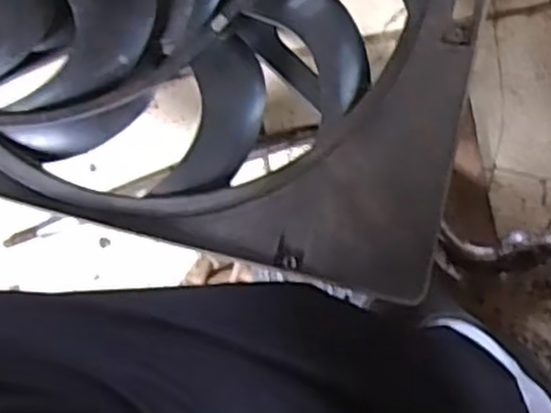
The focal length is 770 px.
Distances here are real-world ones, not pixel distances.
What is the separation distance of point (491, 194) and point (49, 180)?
331 mm

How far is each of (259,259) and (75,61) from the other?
0.600 feet

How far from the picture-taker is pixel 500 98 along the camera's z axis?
1.950ft

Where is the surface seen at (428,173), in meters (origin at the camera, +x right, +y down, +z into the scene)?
(0.101, -0.023, 0.506)

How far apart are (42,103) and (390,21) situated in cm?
27.1

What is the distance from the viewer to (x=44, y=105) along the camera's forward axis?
1.752 ft

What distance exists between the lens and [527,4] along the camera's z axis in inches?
22.87

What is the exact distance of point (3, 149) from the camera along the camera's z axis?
56.4cm

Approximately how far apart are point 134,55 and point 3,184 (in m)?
0.132

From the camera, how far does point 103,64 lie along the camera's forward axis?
530 millimetres

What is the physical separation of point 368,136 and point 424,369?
15.7cm

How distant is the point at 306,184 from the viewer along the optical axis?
535 millimetres

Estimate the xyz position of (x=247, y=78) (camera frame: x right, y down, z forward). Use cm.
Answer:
(-2.0, -9.6, 57.0)

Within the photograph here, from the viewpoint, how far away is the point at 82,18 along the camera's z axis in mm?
524

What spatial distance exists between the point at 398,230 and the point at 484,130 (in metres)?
0.143

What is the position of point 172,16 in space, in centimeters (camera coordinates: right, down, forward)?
(-7.5, -13.9, 55.4)

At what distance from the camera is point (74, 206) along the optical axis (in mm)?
549

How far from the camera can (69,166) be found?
2.138 feet
